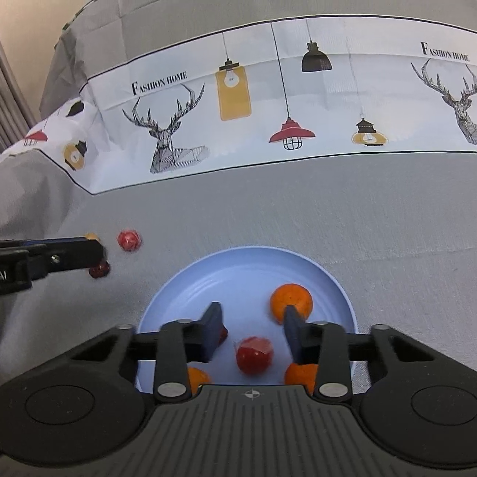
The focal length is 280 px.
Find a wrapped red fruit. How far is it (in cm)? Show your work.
Pixel: (255, 355)
Edge pixels: (235, 357), (273, 354)
Size in the image = √((273 − 235)² + (357 − 354)²) = 38 px
Physical size ≈ 3.1 cm
Distance = focal length × physical size / size in the image = 280 × 3.1 / 38 = 22.8 cm
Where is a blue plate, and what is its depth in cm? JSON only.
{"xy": [190, 286], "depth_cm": 28.5}
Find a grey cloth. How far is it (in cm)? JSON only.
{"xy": [421, 228], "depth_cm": 28.6}
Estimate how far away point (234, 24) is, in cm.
41.2
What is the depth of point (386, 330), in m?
0.087
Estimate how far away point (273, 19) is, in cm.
39.9
